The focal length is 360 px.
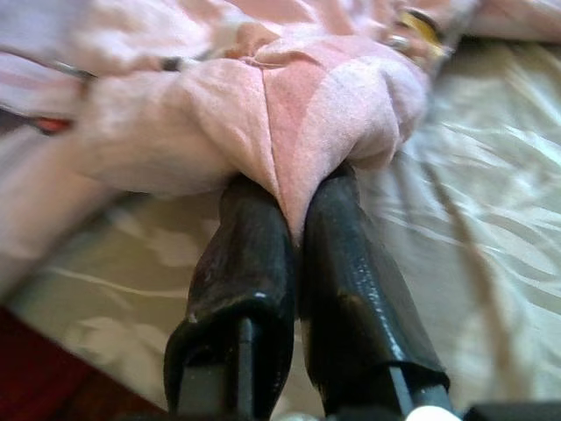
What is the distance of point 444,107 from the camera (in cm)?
24.8

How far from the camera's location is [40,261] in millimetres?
226

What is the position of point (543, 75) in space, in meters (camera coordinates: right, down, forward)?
(0.193, -0.096, 0.248)

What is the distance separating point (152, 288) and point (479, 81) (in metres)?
0.270

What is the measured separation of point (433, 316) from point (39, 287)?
0.251 m

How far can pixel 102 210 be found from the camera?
0.234 m

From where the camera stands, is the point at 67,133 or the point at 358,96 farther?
the point at 67,133

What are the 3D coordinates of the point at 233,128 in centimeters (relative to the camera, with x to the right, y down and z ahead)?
(-0.9, -1.7, 7.4)

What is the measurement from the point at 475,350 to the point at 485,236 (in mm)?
62

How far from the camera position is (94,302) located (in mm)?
227

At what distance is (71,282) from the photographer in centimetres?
23.3

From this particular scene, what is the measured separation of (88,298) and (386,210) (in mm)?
199

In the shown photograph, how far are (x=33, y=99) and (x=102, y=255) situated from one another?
0.119m

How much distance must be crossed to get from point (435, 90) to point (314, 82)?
21.9 cm

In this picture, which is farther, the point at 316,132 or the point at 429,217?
the point at 429,217

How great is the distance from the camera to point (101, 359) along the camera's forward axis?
227 millimetres

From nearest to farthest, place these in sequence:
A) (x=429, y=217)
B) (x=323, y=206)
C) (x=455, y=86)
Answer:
(x=323, y=206) → (x=429, y=217) → (x=455, y=86)

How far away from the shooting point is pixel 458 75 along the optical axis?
0.850 feet

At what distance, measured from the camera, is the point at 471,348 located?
16.9cm

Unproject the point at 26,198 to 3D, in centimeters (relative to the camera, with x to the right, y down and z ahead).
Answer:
(-15.5, -0.7, 21.8)

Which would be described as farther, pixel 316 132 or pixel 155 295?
pixel 155 295

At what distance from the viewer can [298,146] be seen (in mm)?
67

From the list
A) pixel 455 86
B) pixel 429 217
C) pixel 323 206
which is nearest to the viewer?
pixel 323 206
